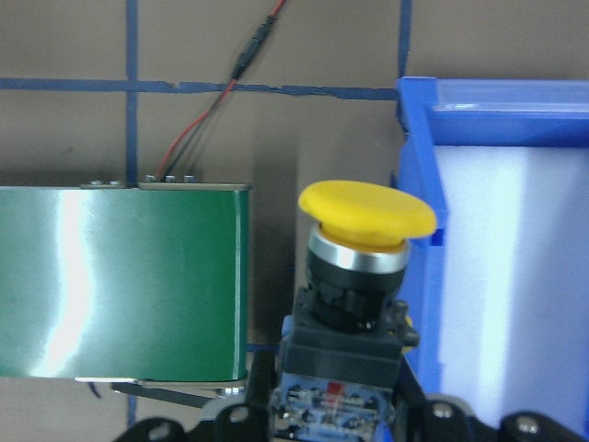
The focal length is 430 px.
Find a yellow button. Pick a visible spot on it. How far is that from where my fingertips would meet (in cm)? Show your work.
Where the fingertips would meet: pixel (327, 375), depth: about 16.0 cm
Yellow button: pixel (361, 215), depth: about 12.8 cm
Ahead = object depth - fingertip depth = 12.8 - 16.0 = -3.2 cm
Right of the fingertips: about 0.8 cm
Down from the fingertips: about -5.9 cm
Distance = sqrt(ahead^2 + right^2 + down^2) = sqrt((-3.2)^2 + 0.8^2 + (-5.9)^2) = 6.8 cm
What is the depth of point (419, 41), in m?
0.374
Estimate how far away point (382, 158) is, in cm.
38.6
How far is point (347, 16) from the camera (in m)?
0.371
